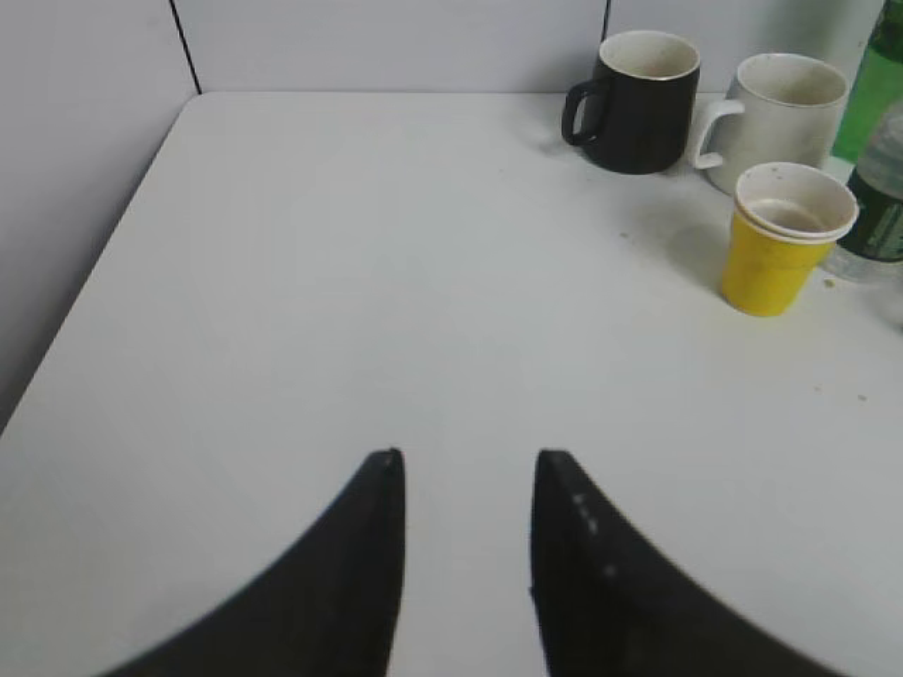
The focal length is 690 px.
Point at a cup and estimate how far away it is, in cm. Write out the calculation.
Location: (779, 113)
Edges: (729, 88), (820, 164)
Span in pixels = √((820 − 729)² + (164 − 88)²) = 119 px
True span ≈ 9.1 cm
Depth = focal length × true span / span in pixels = 690 × 9.1 / 119 = 52.8 cm
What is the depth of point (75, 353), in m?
0.453
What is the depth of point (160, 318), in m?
0.475
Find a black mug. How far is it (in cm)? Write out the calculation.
Location: (641, 90)
Edges: (615, 171), (643, 32)
Span in pixels = √((643 − 615)² + (171 − 32)²) = 142 px
True span ≈ 11.8 cm
Depth = focal length × true span / span in pixels = 690 × 11.8 / 142 = 57.3 cm
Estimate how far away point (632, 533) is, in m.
0.090
